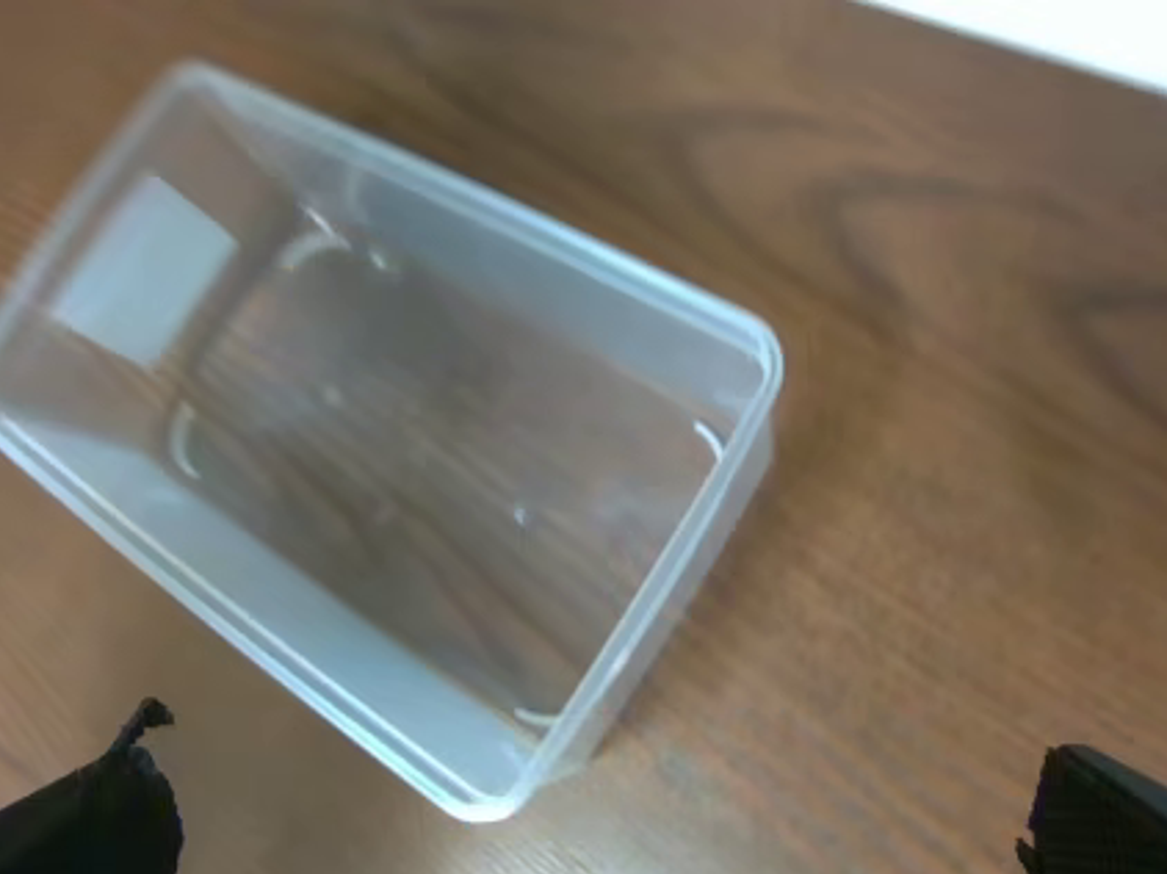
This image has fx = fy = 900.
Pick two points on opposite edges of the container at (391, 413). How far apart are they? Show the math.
True span ≈ 19.1 cm
Edges: (222, 634), (511, 201)
Span in pixels = √((511 − 222)² + (634 − 201)²) = 521 px
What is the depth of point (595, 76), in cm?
45.4
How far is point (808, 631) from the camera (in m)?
0.36
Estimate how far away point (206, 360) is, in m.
0.48
